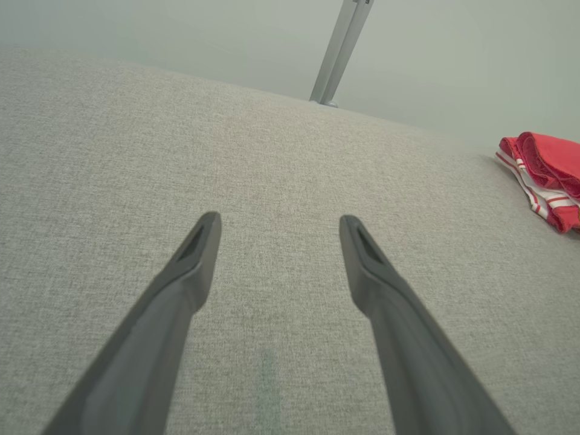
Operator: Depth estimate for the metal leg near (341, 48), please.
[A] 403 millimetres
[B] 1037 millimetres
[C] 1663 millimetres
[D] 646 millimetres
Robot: D
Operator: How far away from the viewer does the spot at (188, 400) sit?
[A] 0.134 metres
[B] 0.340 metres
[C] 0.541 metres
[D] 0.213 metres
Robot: A
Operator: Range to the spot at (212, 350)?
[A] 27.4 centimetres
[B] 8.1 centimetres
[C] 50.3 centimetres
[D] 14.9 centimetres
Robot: D
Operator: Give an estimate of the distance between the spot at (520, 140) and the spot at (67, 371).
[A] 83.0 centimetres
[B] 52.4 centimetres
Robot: B
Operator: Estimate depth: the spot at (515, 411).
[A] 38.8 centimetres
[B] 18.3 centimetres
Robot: B
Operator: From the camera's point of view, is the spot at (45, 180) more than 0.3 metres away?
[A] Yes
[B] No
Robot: B
